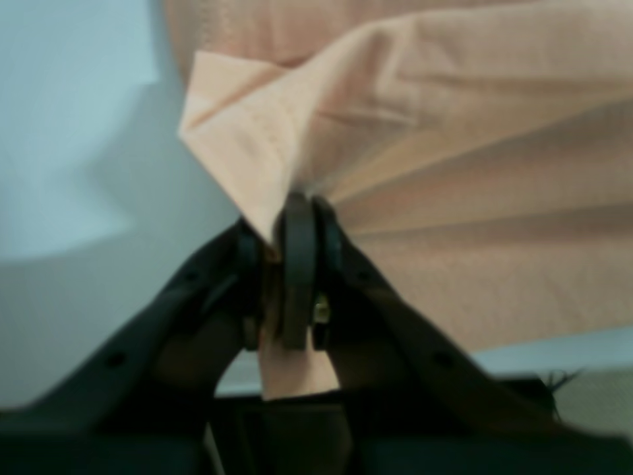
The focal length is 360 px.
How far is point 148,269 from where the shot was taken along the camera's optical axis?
13.1cm

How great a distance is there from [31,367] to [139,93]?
144 mm

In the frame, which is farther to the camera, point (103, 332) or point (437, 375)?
point (103, 332)

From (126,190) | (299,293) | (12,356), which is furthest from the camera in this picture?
(12,356)

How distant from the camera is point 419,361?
62 mm

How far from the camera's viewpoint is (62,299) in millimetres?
142

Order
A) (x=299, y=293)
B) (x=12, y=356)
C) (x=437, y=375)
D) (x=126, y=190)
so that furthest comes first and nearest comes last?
(x=12, y=356), (x=126, y=190), (x=299, y=293), (x=437, y=375)

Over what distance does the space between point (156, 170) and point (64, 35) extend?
0.05 meters

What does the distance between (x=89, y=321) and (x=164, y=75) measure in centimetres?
10.6

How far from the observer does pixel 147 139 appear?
0.11m

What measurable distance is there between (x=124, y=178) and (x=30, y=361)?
11.3 centimetres

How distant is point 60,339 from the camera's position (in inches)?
5.88

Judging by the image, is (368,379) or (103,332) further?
(103,332)

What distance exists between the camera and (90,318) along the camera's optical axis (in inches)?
5.62

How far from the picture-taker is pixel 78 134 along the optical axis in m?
0.12

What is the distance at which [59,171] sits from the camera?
0.12 metres

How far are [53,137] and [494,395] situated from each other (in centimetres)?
14.6

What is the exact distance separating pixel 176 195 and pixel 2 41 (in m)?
0.07

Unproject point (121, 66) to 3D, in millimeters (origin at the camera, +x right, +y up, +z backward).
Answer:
(-60, 53, -106)

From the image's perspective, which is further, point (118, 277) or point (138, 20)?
point (118, 277)

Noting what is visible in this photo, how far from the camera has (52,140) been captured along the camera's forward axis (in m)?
0.12

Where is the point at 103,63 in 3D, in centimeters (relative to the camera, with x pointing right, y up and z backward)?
(-6.7, 5.4, -10.6)

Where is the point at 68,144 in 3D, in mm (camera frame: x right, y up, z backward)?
(-86, 33, -117)
